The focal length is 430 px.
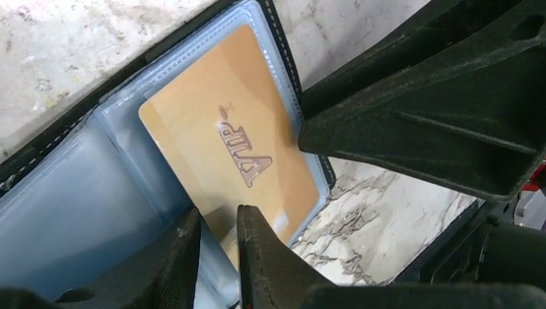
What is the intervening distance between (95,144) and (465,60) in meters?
0.114

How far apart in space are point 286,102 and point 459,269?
0.834 ft

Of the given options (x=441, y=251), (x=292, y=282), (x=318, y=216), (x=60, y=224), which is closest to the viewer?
(x=292, y=282)

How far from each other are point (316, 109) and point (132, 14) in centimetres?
8.3

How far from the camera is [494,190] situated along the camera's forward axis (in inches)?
6.46

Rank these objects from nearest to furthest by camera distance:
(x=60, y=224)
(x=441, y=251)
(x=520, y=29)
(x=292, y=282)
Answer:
1. (x=292, y=282)
2. (x=60, y=224)
3. (x=520, y=29)
4. (x=441, y=251)

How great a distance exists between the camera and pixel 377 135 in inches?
6.39

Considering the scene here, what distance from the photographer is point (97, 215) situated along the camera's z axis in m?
0.120

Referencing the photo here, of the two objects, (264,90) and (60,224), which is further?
(264,90)

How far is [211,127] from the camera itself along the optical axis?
14.3 cm

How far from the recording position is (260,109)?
0.159m

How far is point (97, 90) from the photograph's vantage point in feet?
0.399

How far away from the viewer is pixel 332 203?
0.220 metres

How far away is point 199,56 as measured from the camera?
138 millimetres

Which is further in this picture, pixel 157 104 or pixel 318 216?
pixel 318 216

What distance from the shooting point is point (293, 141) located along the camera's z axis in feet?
0.572

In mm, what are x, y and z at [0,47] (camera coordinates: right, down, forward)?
(-69, -27, 102)

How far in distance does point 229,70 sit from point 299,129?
4.4cm

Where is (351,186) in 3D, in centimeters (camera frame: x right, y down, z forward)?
(4.1, 1.7, 23.1)

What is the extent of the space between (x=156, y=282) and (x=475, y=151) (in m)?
0.133

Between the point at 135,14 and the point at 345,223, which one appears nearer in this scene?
the point at 135,14

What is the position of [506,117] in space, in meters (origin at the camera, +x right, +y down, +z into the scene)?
(0.081, -0.013, 0.154)

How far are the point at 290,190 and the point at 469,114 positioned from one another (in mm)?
72
